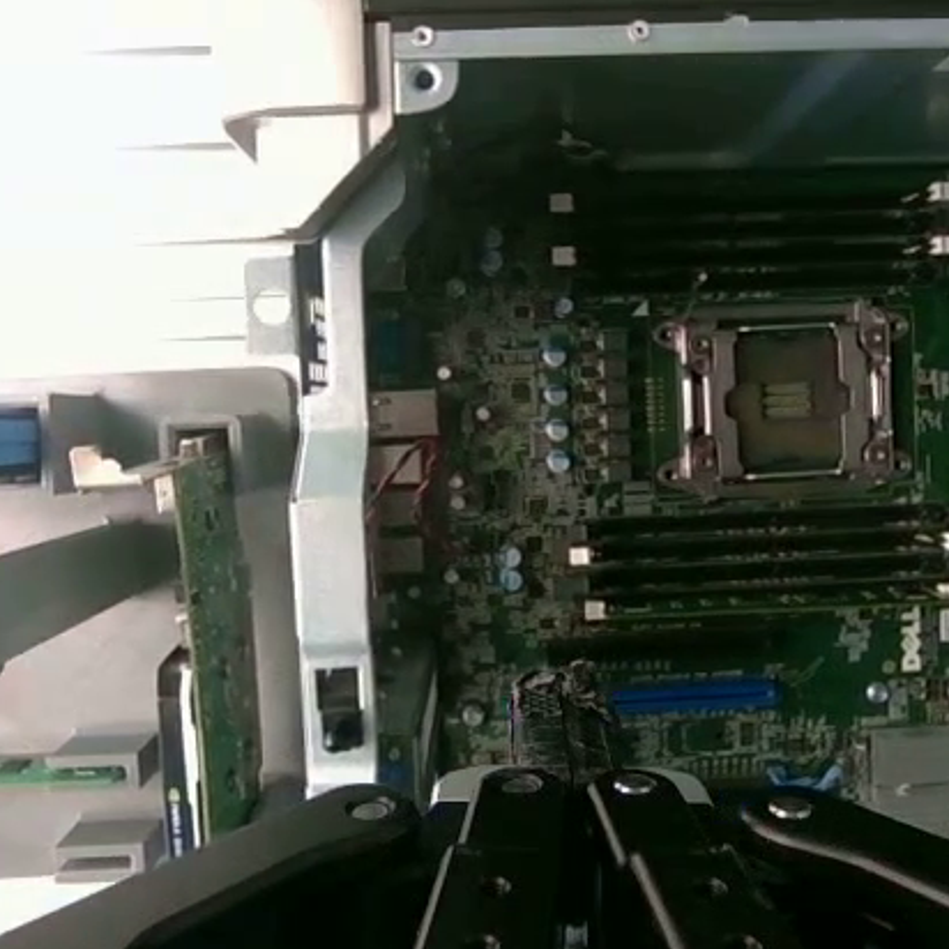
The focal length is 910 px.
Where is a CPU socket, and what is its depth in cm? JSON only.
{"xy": [784, 385], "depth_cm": 36.1}
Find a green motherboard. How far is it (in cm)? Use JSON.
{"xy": [775, 457], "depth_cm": 36.1}
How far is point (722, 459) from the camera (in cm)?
35.7
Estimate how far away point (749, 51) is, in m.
0.213
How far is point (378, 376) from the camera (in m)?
0.351
